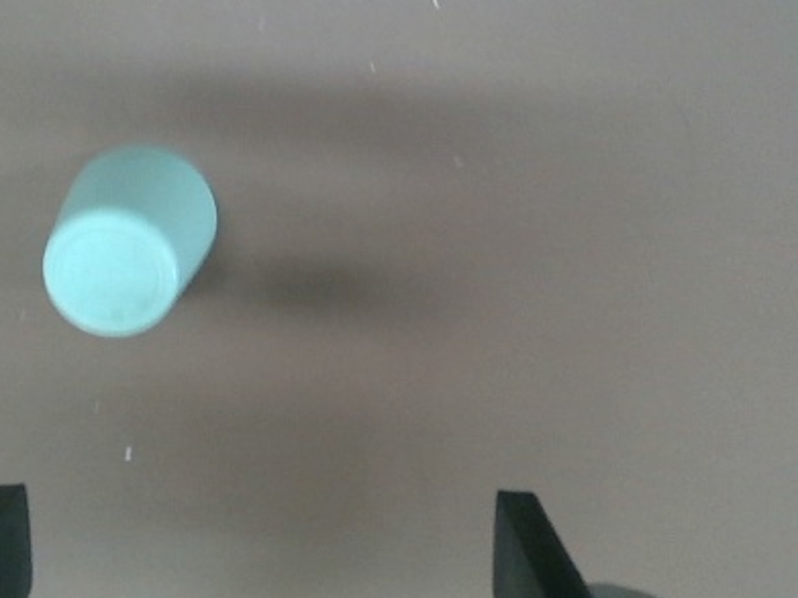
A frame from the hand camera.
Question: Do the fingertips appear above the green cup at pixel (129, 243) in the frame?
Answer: No

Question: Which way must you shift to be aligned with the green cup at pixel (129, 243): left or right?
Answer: Left

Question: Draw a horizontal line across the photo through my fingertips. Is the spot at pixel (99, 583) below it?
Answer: Yes

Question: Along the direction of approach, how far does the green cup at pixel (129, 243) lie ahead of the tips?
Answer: 6.4 in

